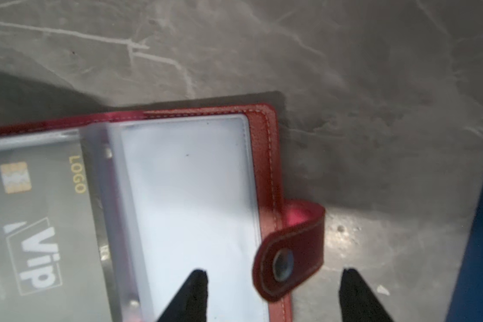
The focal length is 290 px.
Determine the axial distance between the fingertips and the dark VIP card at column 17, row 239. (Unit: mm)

18

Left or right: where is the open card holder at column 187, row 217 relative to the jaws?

left

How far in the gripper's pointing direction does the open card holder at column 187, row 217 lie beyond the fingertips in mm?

37

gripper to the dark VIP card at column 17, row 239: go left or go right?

left

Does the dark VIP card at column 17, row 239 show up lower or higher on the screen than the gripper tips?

higher

